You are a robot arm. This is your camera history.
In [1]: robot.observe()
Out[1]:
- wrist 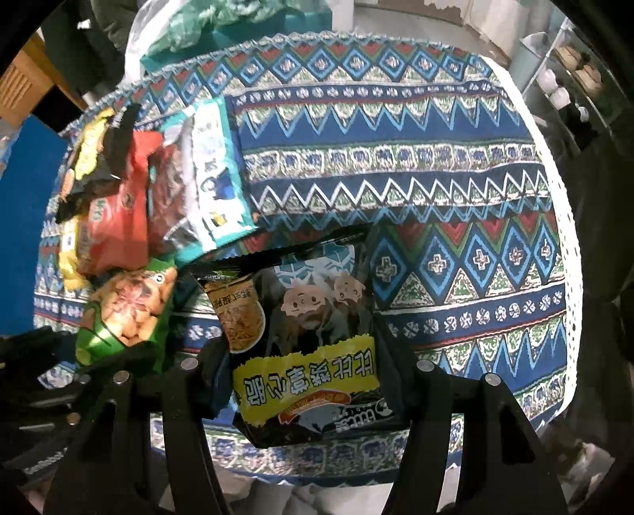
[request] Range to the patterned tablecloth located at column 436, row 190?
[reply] Approx. 16.0 centimetres
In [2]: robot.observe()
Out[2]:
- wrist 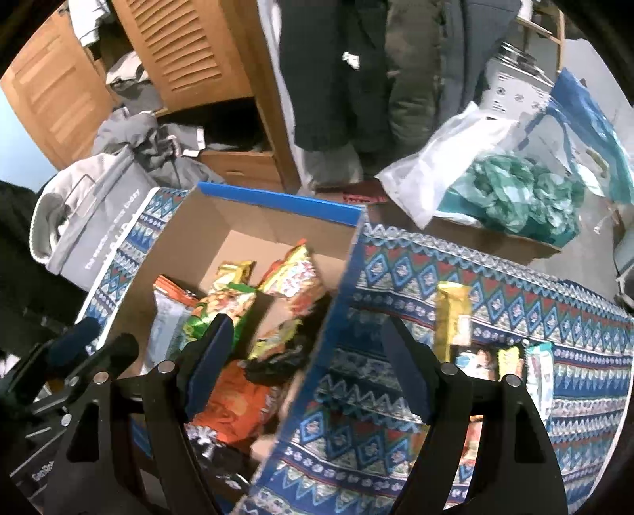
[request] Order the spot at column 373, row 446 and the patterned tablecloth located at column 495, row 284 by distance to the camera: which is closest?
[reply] The spot at column 373, row 446
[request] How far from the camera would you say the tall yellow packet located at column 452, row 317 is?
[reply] Approx. 22.3 centimetres
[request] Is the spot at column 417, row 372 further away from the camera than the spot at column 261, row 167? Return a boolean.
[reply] False
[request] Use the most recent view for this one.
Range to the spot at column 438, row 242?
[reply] Approx. 28.5 centimetres
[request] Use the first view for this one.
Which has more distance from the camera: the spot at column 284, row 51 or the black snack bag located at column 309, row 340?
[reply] The spot at column 284, row 51
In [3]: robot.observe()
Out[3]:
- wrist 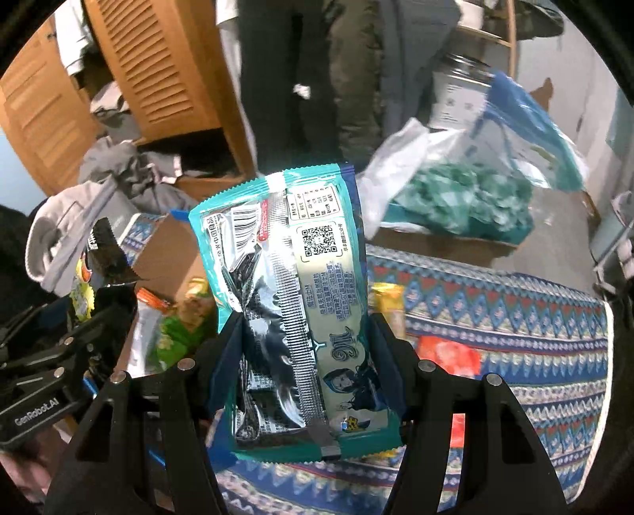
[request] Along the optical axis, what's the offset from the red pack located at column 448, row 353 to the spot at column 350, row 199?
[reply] Approx. -12.1 centimetres
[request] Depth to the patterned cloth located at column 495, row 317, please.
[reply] Approx. 27.0 centimetres
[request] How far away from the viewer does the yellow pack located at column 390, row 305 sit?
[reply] Approx. 28.7 centimetres
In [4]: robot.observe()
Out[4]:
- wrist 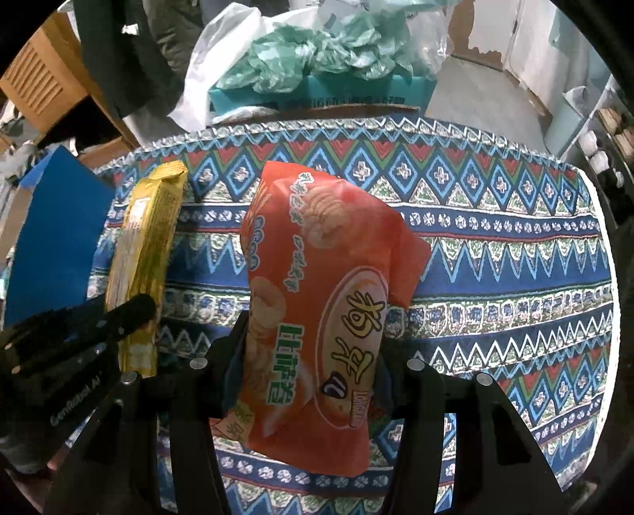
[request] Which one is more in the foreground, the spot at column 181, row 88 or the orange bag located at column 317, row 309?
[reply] The orange bag located at column 317, row 309
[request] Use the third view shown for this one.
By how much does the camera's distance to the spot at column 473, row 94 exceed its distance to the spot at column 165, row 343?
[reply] Approx. 14.7 centimetres
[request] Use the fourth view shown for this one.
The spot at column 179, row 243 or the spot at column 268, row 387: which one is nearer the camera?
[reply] The spot at column 268, row 387
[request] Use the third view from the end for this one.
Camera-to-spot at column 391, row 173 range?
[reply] Approx. 44.2 centimetres
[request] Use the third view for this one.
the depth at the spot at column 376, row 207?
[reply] Approx. 43.7 centimetres
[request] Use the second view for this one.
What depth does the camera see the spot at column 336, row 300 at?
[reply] Approx. 18.3 centimetres
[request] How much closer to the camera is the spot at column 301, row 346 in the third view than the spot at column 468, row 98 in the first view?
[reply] 5.7 centimetres
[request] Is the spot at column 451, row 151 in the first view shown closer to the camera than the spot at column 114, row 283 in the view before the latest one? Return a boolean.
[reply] False
